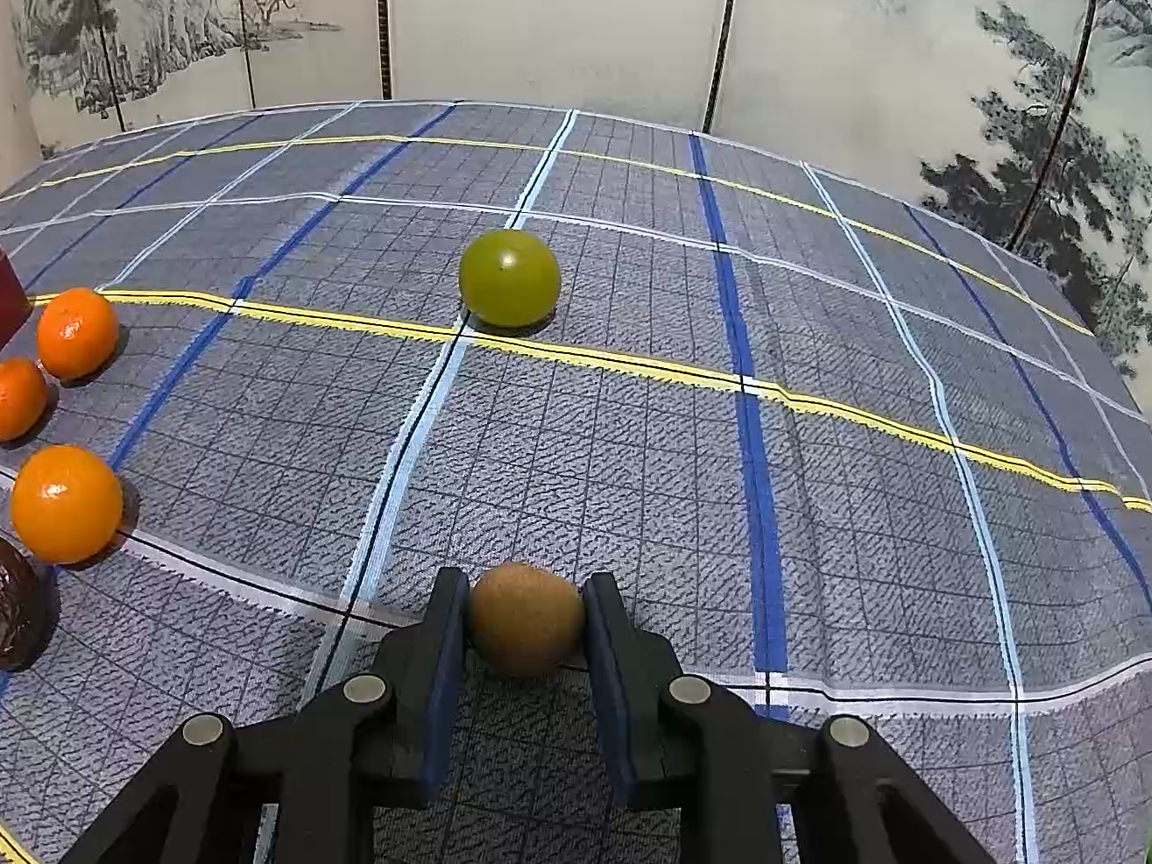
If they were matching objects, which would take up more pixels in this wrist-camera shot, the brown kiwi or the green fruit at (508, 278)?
the brown kiwi
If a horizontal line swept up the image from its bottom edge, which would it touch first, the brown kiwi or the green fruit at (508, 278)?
the brown kiwi
